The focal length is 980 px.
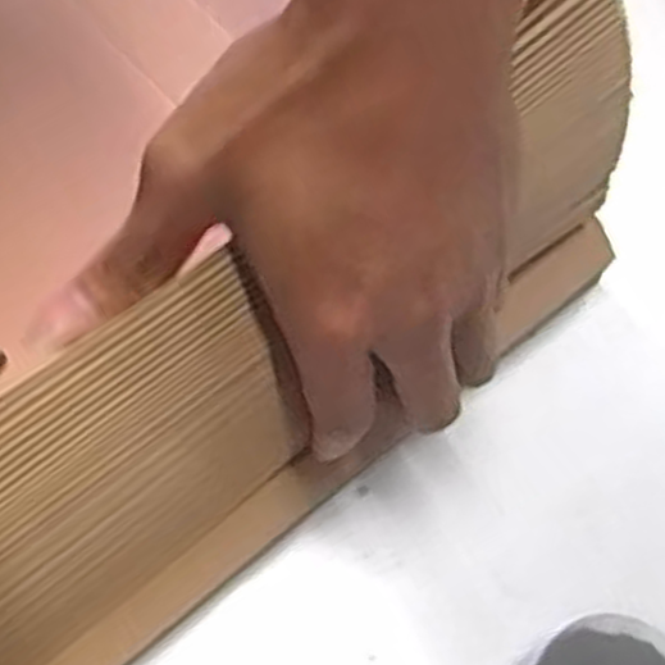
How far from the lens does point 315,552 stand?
363mm

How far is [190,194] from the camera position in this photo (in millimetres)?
260

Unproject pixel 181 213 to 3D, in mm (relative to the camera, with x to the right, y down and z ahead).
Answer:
(-40, -31, 262)

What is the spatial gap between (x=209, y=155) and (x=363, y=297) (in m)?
0.054

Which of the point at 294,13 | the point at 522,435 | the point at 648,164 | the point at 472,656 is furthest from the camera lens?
the point at 648,164

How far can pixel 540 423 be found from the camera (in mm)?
399

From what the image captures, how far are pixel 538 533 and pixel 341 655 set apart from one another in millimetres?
90

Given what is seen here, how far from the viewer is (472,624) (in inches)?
13.98

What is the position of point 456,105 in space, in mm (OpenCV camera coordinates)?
(30, -55, 255)

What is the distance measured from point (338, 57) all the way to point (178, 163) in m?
0.048

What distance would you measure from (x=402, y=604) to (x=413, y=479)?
0.161ft

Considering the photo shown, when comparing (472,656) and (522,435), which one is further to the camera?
(522,435)

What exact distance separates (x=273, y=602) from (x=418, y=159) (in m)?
0.180

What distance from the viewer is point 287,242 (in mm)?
260

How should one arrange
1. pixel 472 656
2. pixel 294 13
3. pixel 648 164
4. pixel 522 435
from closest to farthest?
pixel 294 13, pixel 472 656, pixel 522 435, pixel 648 164

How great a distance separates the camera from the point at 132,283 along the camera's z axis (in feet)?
0.881

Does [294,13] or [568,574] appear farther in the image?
[568,574]

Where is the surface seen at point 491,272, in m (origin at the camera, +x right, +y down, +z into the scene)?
(0.045, -0.016, 0.286)

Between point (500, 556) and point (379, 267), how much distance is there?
15.5cm

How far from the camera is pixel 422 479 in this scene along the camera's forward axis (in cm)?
37.9

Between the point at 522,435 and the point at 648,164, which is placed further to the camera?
the point at 648,164

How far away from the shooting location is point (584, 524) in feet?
1.252

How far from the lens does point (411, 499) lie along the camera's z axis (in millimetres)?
376
